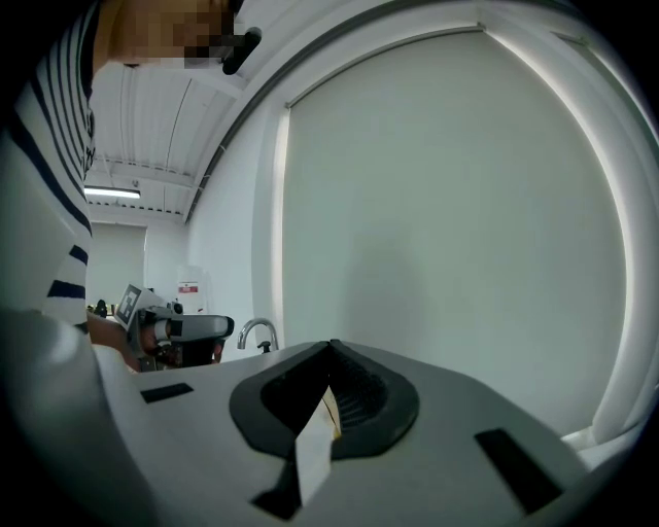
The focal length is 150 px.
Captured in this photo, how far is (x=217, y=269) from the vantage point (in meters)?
1.028

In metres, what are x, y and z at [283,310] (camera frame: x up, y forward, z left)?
(-0.248, 0.772, 0.243)

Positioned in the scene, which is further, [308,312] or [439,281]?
[308,312]

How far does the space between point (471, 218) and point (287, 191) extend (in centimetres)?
83.6

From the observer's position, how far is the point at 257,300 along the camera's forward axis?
2.286ft

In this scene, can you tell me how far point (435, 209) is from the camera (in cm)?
39.8

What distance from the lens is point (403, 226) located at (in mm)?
455

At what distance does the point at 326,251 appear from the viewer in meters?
0.627

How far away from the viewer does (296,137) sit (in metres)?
0.821

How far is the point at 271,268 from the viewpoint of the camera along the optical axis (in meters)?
0.780

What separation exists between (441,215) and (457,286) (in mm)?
208

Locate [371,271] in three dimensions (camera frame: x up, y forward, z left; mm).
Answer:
(-28, 511, -137)

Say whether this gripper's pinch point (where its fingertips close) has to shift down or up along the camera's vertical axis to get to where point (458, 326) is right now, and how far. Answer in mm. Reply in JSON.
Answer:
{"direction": "down", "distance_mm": 126}

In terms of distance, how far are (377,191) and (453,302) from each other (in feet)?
1.404

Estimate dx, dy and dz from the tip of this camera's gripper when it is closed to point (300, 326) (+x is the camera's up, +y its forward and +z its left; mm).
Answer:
(-250, 591, 136)

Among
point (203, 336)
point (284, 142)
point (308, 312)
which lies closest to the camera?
point (203, 336)

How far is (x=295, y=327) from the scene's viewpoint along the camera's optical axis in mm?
717

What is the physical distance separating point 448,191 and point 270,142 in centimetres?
100.5

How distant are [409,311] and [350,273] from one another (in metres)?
0.236

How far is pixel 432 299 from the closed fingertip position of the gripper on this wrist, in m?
0.420

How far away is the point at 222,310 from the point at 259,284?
526 millimetres

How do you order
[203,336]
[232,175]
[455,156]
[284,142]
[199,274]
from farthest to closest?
[199,274] > [232,175] > [284,142] > [455,156] > [203,336]

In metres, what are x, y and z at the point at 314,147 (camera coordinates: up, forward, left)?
(0.612, 0.712, 0.084)

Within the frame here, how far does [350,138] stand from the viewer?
0.583 meters

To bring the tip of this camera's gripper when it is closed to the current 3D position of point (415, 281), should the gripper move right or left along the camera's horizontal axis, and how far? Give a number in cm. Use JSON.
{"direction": "right", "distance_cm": 26.0}

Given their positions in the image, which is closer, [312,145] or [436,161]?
[436,161]

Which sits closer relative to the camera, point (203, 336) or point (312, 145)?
point (203, 336)
